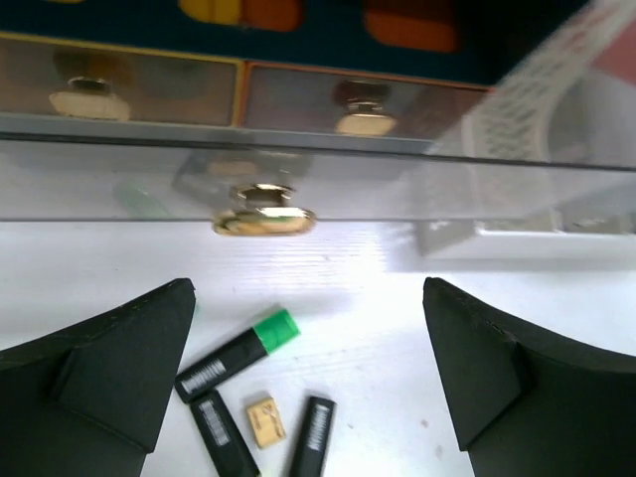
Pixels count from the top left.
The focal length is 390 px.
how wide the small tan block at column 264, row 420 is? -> Roughly 2.2 cm
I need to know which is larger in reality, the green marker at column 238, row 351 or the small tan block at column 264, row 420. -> The green marker
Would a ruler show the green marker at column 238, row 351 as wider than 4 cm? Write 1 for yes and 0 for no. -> 0
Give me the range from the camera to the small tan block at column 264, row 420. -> Roughly 30.2 cm
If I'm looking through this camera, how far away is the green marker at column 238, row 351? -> Roughly 30.7 cm
